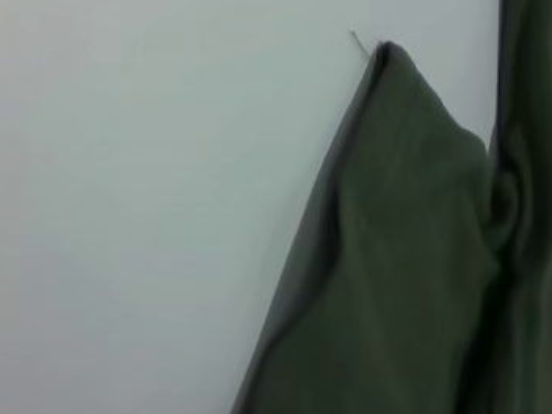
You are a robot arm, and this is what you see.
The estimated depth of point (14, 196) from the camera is 6.5 inches.
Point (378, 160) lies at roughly 10.5 inches from the camera.
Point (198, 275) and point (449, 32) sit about 6.1 inches from each other.
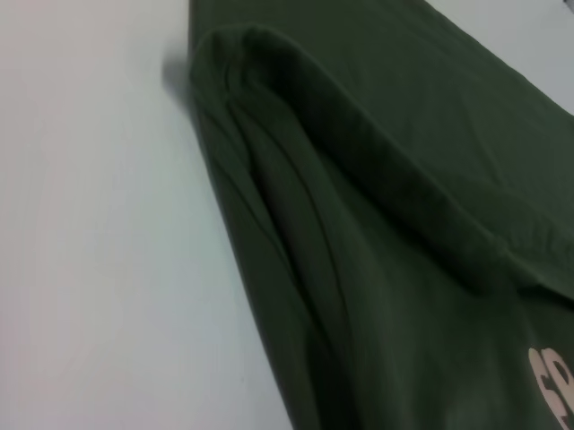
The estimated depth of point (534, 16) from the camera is 30.9 inches.
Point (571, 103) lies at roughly 26.3 inches from the camera.
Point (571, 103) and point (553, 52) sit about 4.5 inches from each other.
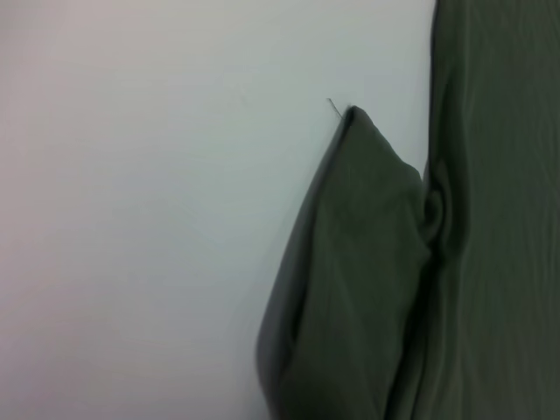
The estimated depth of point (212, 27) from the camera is 6.7 inches.
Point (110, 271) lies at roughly 5.3 inches from the camera.
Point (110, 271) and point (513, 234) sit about 12.7 inches from each other.
